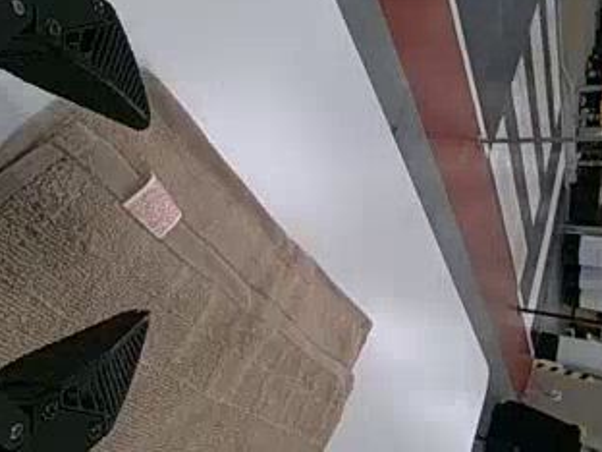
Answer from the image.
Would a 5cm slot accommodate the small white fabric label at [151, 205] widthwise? yes
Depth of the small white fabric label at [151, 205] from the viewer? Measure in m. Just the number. 0.220
